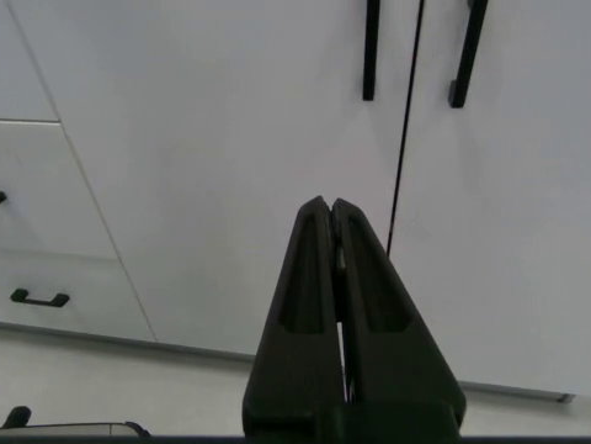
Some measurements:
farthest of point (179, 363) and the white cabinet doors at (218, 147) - point (179, 363)
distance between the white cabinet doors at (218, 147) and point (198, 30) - 4.8 inches
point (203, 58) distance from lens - 15.3 inches
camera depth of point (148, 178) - 19.5 inches
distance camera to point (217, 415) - 28.3 inches
